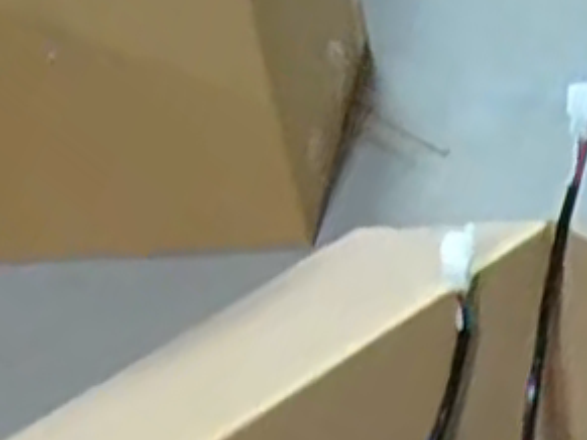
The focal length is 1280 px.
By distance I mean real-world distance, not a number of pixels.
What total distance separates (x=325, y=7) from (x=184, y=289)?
507 mm

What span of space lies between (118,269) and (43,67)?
0.687 feet

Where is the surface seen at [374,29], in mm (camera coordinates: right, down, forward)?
(109, -259, 1732)

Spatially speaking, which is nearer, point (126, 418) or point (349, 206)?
point (126, 418)

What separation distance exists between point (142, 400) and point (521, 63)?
935 millimetres

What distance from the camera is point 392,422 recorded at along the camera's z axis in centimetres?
73.2

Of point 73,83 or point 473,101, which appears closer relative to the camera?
point 73,83

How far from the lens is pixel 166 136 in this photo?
132.0 cm

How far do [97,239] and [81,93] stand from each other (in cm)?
18.2

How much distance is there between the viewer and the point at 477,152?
1.50 meters

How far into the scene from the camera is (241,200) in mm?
1362

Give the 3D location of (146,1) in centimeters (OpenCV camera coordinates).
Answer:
(-13.6, -20.4, 120.9)

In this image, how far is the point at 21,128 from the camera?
1.33 meters

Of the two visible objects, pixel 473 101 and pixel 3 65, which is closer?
pixel 3 65

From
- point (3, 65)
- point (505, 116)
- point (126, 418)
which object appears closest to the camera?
point (126, 418)

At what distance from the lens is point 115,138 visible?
1.33 meters

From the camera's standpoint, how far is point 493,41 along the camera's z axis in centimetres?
160.1

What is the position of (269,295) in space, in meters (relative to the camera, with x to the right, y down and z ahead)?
(-0.015, 0.050, 0.850)

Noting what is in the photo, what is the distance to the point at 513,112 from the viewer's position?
1.50m

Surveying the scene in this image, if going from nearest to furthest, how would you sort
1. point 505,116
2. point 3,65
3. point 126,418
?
1. point 126,418
2. point 3,65
3. point 505,116

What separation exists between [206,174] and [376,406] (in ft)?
2.14

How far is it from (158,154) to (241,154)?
3.38 inches

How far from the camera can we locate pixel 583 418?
79.1cm
